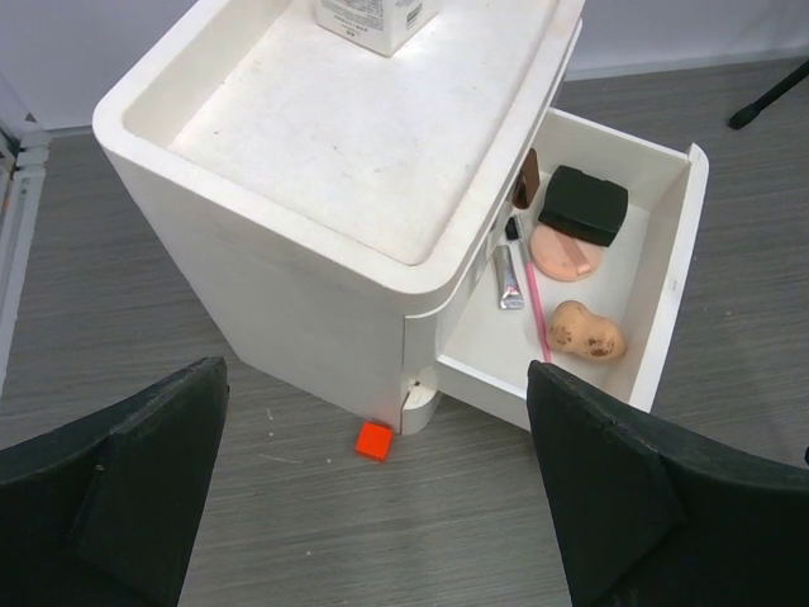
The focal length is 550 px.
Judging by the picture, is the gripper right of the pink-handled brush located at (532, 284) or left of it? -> left
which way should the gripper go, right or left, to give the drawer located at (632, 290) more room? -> left
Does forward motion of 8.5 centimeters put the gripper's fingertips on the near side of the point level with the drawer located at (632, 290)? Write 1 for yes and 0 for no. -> 1
